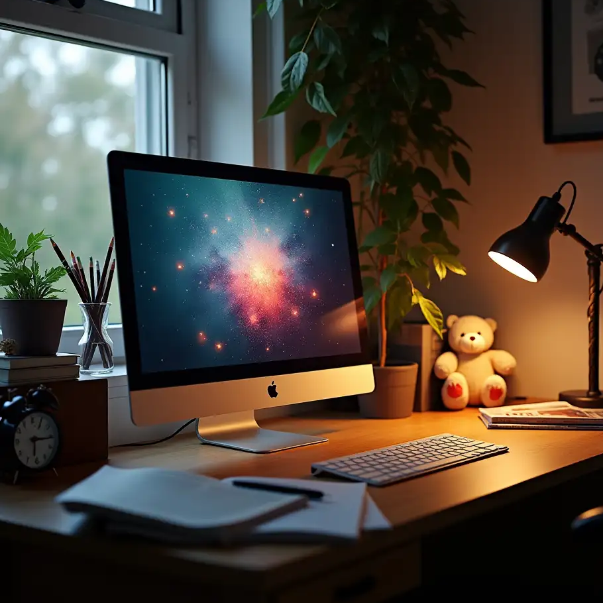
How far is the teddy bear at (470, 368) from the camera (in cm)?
215.2
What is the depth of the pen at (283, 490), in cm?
123.5
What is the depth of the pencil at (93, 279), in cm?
175.9
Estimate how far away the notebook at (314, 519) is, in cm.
110.5
